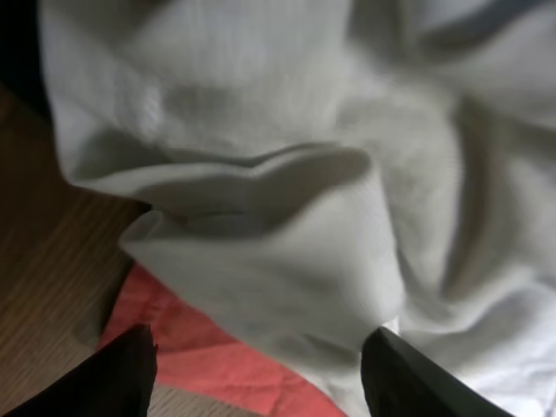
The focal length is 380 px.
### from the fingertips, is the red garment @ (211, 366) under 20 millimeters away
Nope

